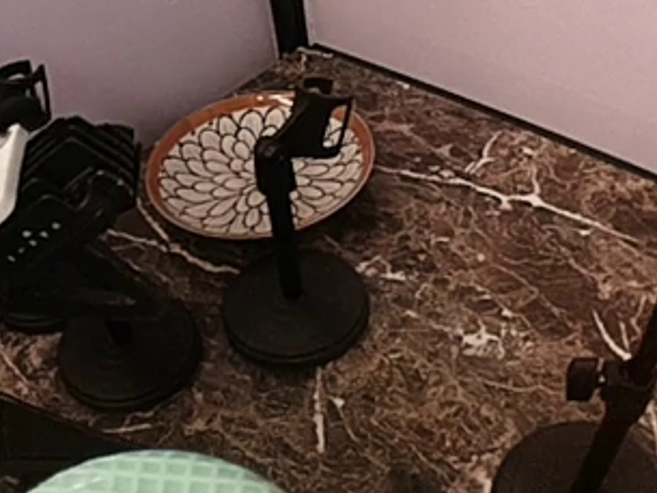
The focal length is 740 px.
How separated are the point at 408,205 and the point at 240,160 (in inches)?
6.60

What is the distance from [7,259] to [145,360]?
1.108 ft

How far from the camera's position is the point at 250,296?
564 millimetres

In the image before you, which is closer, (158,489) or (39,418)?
(158,489)

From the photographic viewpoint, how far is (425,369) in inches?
20.68

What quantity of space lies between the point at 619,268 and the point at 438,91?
0.956 feet

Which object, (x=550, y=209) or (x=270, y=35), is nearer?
(x=550, y=209)

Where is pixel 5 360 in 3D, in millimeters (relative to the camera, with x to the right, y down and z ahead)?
(-253, 97, 547)

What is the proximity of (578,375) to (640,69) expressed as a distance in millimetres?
385

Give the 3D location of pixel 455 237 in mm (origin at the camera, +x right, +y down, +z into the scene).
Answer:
(106, -6, 614)

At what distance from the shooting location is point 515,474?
17.47 inches

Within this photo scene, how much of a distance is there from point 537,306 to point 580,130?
0.232 m

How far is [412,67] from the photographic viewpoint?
804 mm

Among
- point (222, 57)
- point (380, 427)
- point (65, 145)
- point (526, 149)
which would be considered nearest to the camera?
point (65, 145)

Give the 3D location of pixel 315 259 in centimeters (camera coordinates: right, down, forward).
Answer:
(-1.0, 1.0, 58.7)

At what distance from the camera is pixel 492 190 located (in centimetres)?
64.9

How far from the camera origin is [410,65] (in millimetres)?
805

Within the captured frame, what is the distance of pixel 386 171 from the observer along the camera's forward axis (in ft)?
2.232

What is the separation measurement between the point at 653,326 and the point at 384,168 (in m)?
0.405

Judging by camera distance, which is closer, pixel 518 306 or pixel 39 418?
pixel 39 418

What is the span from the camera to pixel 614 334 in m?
0.528

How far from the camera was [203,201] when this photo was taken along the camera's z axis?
0.655 m

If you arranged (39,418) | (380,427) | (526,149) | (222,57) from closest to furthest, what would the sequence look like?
(39,418) → (380,427) → (526,149) → (222,57)
